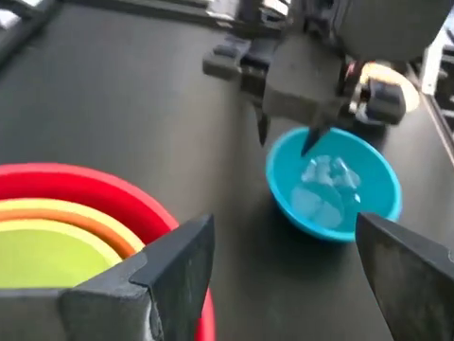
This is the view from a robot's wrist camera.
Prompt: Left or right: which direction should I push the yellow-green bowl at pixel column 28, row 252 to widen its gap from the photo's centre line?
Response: left

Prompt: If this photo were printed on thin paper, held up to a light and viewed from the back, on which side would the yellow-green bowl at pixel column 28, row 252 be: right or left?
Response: right

